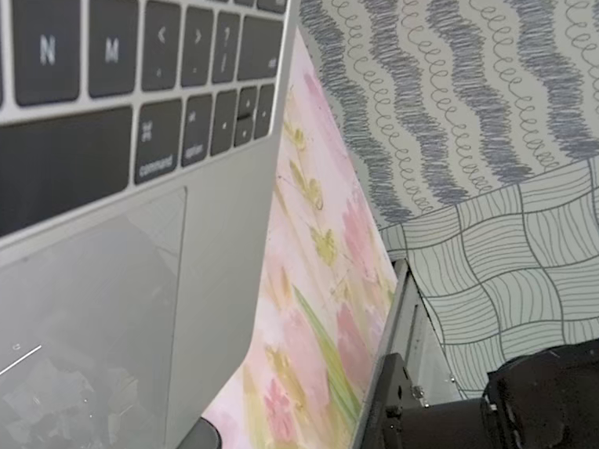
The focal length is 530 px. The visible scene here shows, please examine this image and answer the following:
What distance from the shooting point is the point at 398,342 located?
540 mm

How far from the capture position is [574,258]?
660mm

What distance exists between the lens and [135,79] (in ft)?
0.35

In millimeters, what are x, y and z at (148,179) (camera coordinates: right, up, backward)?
(-34, 10, -120)

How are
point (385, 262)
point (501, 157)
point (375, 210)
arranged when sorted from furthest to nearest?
point (375, 210)
point (501, 157)
point (385, 262)

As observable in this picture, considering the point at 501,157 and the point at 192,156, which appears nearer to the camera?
the point at 192,156

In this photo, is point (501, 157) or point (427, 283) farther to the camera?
point (427, 283)

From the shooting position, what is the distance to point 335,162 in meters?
0.55

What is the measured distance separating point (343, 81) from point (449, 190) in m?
0.16

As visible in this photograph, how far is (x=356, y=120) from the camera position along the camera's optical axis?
67.0 cm

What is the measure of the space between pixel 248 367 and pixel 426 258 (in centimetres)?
45.8

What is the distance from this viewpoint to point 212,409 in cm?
22.3

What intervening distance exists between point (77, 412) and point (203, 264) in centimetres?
6.7

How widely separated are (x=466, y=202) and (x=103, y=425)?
590 millimetres

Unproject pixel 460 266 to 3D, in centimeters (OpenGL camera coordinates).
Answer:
(16.7, -4.8, -68.7)

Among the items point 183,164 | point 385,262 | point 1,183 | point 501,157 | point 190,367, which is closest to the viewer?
point 1,183

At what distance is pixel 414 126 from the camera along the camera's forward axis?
0.66 m

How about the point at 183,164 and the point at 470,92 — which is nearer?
the point at 183,164

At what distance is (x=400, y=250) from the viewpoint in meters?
0.70

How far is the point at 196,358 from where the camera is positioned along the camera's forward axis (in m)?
0.18

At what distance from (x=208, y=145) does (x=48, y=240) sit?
0.07 m

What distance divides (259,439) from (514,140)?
47.9 centimetres

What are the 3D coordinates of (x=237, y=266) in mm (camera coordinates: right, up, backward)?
(-24, -15, -203)
